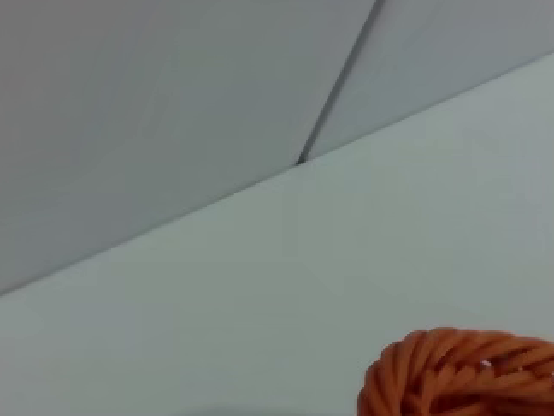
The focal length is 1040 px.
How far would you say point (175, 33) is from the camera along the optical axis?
27.7 centimetres

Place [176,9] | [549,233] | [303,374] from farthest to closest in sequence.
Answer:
[549,233] > [303,374] > [176,9]

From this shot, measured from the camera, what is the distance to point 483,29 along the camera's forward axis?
425 millimetres

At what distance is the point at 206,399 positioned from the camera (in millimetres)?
327

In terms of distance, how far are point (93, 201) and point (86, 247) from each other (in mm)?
28

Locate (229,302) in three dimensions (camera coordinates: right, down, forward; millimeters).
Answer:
(-16, 32, 356)

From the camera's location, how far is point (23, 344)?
1.042 ft

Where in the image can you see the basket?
[438, 411]

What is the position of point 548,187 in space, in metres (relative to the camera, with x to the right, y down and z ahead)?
(0.111, -0.008, 0.449)

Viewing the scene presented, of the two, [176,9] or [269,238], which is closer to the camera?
[176,9]

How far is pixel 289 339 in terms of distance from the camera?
35.3 cm

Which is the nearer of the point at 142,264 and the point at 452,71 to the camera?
the point at 142,264

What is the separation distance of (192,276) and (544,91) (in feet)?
0.709

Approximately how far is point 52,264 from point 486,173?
19.6 cm

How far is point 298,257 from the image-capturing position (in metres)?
0.379

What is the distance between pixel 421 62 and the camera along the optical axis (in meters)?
0.409

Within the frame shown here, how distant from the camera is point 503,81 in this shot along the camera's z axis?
488 mm

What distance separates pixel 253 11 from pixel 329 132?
11.1 centimetres
